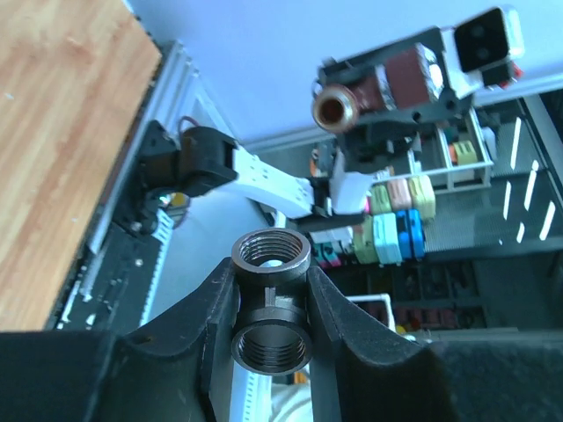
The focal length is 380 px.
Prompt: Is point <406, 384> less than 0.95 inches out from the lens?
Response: No

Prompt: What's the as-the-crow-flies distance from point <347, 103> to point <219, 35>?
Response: 22.6 inches

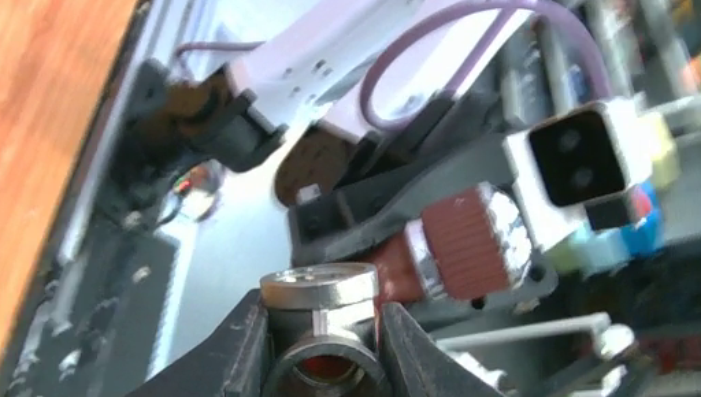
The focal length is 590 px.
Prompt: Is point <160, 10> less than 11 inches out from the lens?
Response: No

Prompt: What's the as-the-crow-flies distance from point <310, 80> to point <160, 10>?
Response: 11.1 inches

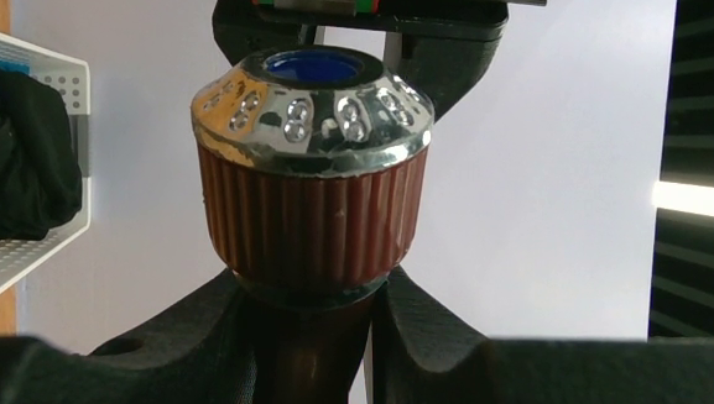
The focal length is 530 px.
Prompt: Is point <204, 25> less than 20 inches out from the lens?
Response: No

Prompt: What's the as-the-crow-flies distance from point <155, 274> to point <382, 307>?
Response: 26.5 inches

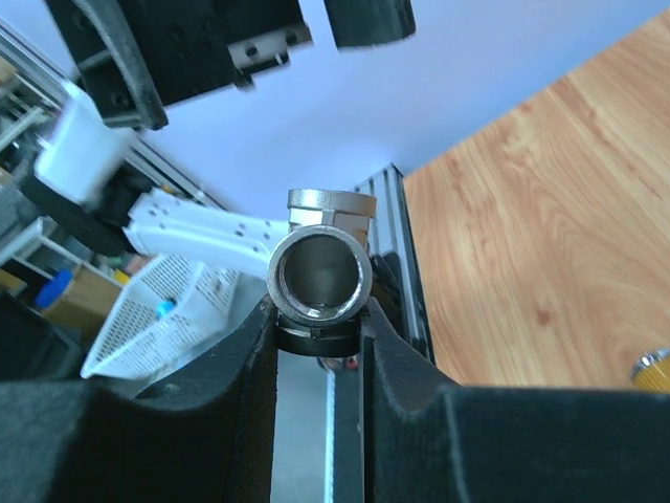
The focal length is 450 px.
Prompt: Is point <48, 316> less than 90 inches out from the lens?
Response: No

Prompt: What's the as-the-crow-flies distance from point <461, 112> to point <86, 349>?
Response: 124.3 inches

